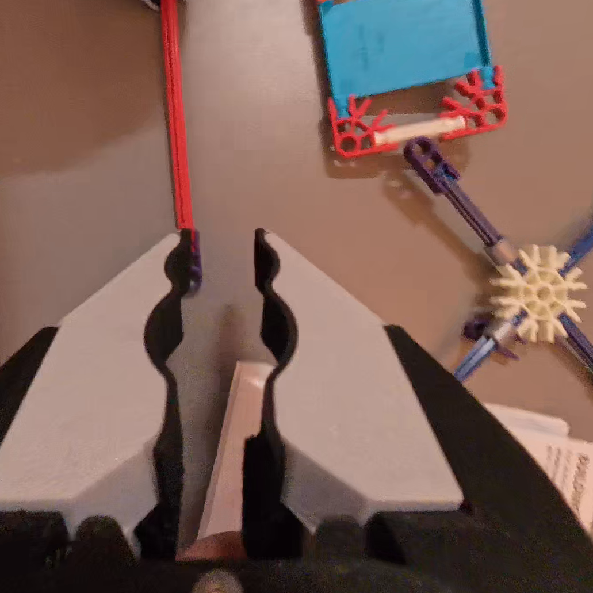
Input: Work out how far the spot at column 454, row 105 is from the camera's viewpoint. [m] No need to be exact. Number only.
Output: 0.18
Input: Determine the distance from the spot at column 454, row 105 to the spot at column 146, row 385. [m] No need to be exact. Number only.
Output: 0.16
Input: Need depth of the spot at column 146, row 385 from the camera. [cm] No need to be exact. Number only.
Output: 8
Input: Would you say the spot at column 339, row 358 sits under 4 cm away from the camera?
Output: No.
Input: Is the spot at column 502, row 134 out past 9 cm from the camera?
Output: Yes.
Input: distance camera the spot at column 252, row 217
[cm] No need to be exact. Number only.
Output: 19
